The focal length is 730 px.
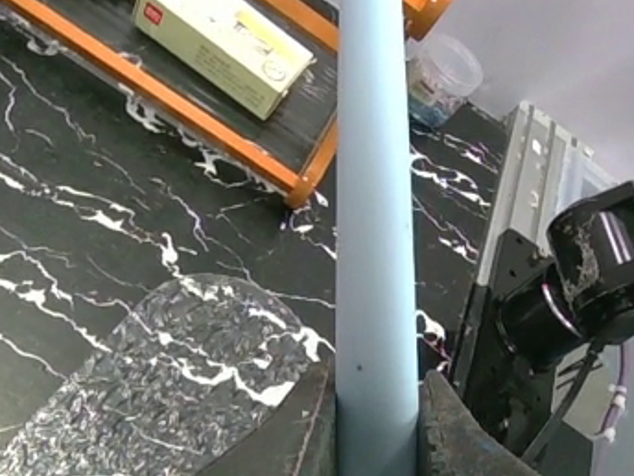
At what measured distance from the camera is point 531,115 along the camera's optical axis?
2.386 feet

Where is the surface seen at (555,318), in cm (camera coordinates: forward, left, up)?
(48.0, -16.4, -5.5)

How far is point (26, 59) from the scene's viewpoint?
468 millimetres

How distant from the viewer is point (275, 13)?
59.9cm

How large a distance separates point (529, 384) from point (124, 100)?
0.339 meters

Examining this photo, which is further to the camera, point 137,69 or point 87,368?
point 137,69

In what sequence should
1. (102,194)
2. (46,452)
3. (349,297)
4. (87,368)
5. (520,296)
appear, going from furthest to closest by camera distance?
(520,296), (102,194), (87,368), (46,452), (349,297)

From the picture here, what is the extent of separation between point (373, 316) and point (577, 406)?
1.540ft

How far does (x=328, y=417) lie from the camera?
0.113 meters

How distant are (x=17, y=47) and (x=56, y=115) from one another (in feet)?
0.176

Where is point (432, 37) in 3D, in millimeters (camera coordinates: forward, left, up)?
(624, -99, 170)

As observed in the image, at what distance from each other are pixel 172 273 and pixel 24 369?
100mm

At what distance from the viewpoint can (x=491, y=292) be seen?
545mm

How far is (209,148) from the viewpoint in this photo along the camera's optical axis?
19.62 inches

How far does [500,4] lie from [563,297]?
0.326 meters

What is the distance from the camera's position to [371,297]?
0.381 feet

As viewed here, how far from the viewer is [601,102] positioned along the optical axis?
27.88 inches

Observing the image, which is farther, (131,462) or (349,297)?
(131,462)

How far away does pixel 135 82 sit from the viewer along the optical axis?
464 millimetres

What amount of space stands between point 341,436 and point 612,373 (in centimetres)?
51.9

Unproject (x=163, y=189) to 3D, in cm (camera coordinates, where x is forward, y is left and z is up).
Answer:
(46.2, 9.4, 2.9)

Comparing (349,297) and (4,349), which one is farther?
(4,349)

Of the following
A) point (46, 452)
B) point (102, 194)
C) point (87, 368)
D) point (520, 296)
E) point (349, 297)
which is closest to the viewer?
point (349, 297)
